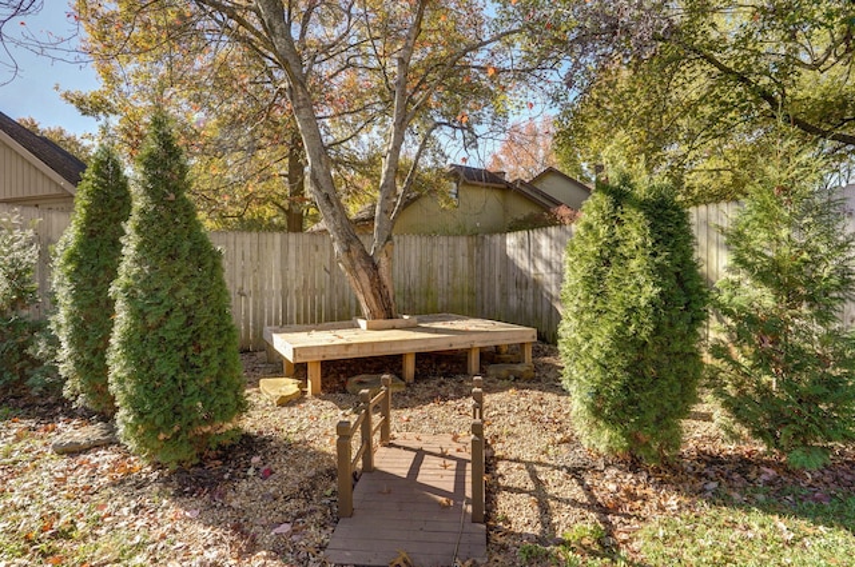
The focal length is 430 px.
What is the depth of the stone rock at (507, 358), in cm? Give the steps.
Edge pixels: (493, 359), (520, 358)
Physical span: about 37.5 cm
Span in the image = sqrt((520 - 493)^2 + (359 - 358)^2) = 27 px
Depth = focal length * physical span / span in the image = 430 * 37.5 / 27 = 597.2 cm
